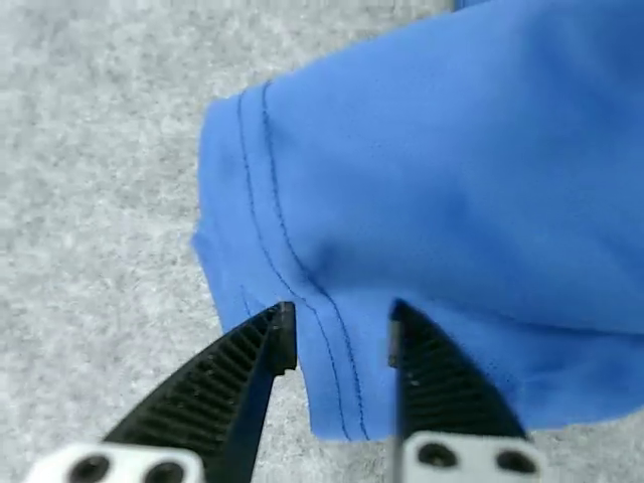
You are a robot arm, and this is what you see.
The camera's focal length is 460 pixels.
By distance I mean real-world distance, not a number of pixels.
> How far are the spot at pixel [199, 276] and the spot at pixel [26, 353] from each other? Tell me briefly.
Close to 7.5 centimeters.
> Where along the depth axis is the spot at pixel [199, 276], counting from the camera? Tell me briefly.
About 15.4 centimeters from the camera.
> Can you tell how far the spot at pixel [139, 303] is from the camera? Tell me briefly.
Around 15.9 centimeters.
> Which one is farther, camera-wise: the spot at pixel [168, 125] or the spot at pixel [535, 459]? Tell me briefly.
The spot at pixel [168, 125], I'd say.
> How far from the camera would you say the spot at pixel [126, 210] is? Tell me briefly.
I'd estimate 15.2 centimeters.
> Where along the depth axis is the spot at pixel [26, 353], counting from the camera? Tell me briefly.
The spot at pixel [26, 353] sits about 16.9 centimeters away.
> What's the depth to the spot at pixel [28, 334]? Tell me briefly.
I'd estimate 16.7 centimeters.
